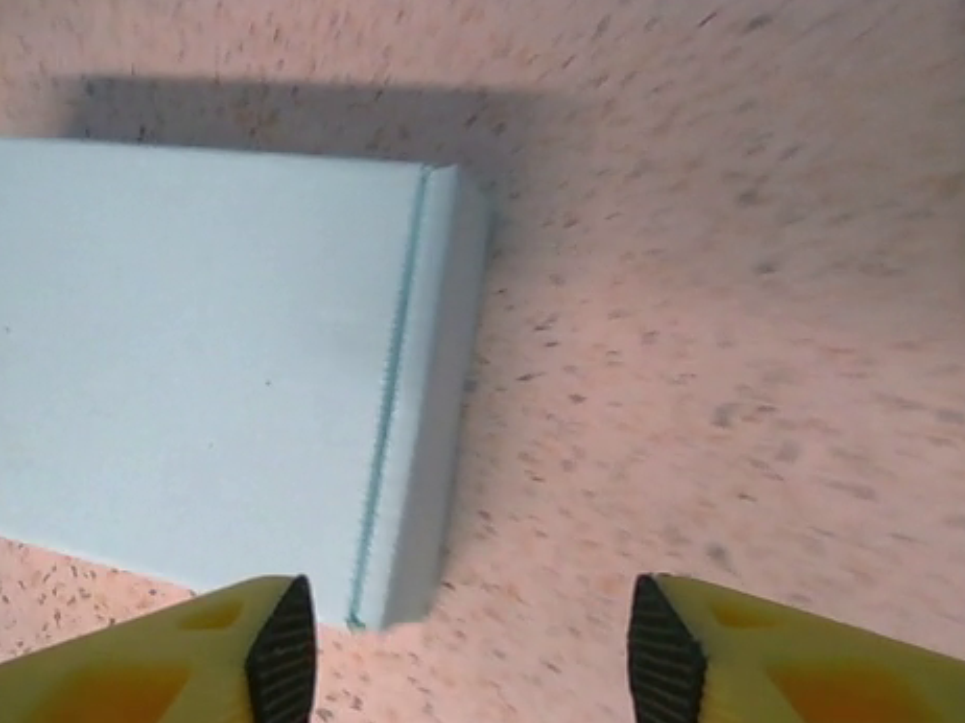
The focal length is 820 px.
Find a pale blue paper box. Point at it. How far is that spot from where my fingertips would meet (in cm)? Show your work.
Where the fingertips would meet: pixel (472, 617), depth: about 9.3 cm
Pale blue paper box: pixel (180, 362), depth: about 19.1 cm
Ahead = object depth - fingertip depth = 19.1 - 9.3 = 9.8 cm
Right of the fingertips: about -6.7 cm
Down from the fingertips: about -2.3 cm
Total distance = sqrt(ahead^2 + right^2 + down^2) = sqrt(9.8^2 + (-6.7)^2 + (-2.3)^2) = 12.1 cm
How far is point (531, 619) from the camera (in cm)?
20.1
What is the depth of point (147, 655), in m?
0.070
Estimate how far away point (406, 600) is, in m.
0.189
